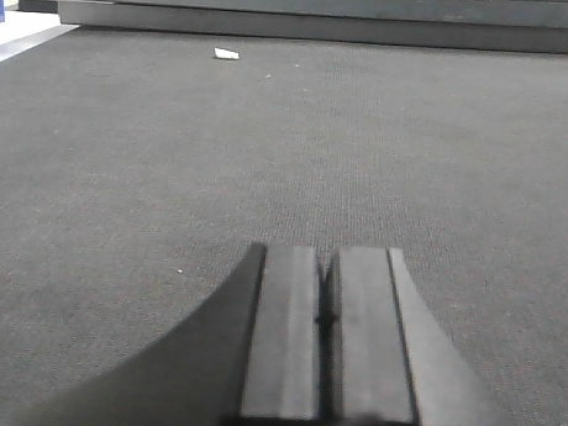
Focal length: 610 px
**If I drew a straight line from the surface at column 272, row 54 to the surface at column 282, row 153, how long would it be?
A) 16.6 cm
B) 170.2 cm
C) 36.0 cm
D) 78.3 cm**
C

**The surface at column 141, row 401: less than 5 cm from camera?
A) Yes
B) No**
B

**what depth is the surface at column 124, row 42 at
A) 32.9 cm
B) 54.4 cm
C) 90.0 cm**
C

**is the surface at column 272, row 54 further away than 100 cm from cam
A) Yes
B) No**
B

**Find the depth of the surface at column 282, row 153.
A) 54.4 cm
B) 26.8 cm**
A

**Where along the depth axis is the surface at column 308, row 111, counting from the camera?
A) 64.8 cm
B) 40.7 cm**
A

